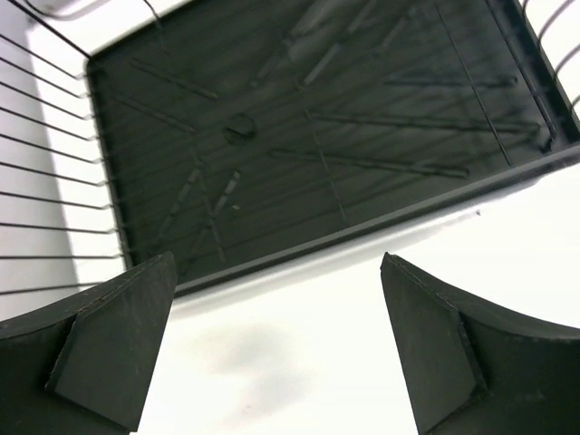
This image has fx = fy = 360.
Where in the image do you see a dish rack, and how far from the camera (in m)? column 317, row 136, 0.354 metres
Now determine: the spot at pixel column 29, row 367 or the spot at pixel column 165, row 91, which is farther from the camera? I'd go with the spot at pixel column 165, row 91.
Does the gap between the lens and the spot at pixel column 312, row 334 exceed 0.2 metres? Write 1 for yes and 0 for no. 1
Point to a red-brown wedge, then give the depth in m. I don't see the red-brown wedge anywhere in the frame.
